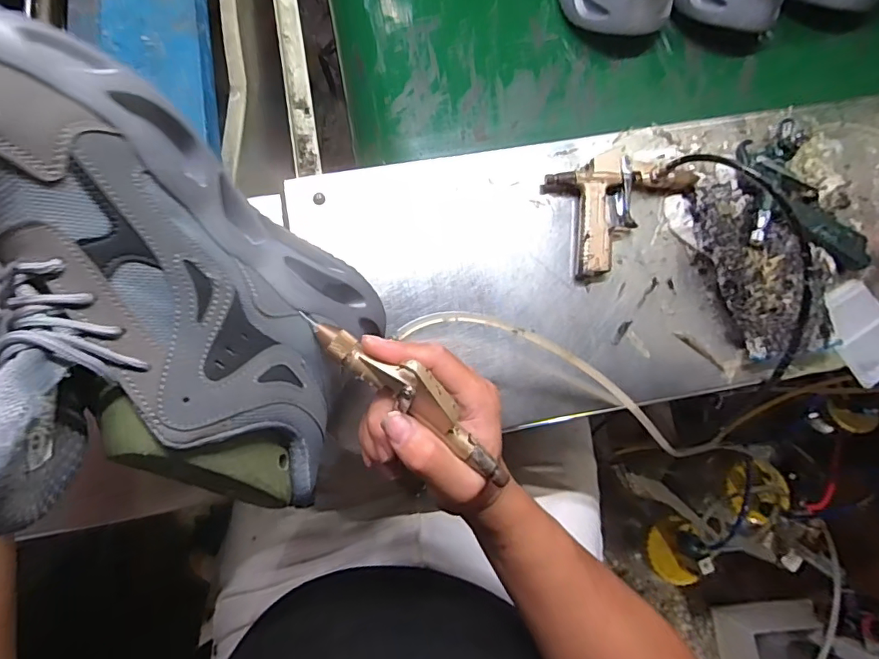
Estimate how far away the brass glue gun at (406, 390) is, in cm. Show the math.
Edge pixels: (302, 315), (509, 477)
Actual size ≈ 14.4 cm
Size in pixels = sqrt((509 - 302)^2 + (477 - 315)^2) = 263 px
Focal length ≈ 500 px
Distance = focal length * actual size / size in pixels = 500 * 14.4 / 263 = 27.4 cm
